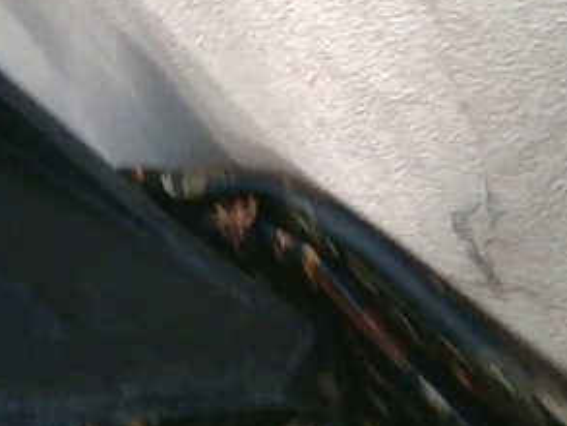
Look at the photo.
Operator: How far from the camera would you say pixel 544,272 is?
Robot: 9.8 cm
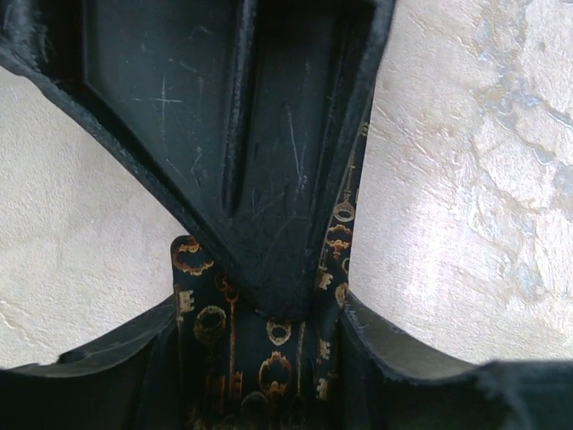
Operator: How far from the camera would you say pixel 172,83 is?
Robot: 7.4 cm
